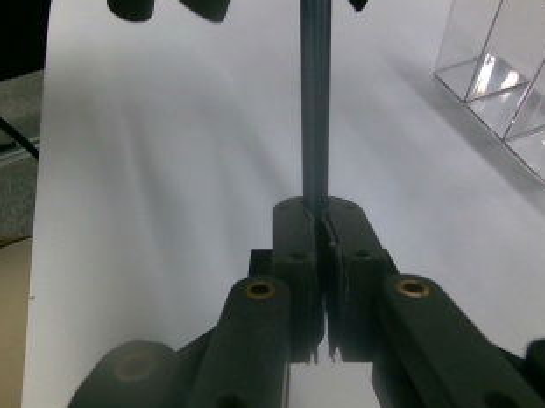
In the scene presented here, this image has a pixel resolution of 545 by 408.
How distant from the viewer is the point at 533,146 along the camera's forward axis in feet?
0.72

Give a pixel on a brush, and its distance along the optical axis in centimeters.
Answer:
(314, 93), 8.5 centimeters

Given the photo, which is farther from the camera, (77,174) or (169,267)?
(77,174)

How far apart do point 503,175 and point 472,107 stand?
0.06 metres

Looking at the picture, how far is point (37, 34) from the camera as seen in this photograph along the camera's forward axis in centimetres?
131.5

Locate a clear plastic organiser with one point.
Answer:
[544,86]

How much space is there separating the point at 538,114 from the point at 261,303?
21.9 centimetres

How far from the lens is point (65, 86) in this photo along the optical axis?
339 mm

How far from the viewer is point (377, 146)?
25.6 centimetres

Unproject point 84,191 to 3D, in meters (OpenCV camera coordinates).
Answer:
(-0.128, -0.008, 0.262)

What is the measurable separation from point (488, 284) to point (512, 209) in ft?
0.17

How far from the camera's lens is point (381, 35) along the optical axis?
33.1 centimetres

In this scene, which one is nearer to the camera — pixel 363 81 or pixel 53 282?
pixel 53 282

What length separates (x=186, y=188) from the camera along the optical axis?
0.25 m

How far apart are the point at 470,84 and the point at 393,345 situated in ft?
0.81

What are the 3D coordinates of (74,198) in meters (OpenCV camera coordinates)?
(-0.134, -0.004, 0.260)

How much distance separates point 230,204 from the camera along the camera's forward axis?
24.2cm

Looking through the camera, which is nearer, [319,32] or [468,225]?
[319,32]

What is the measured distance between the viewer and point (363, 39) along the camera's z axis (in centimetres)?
33.1
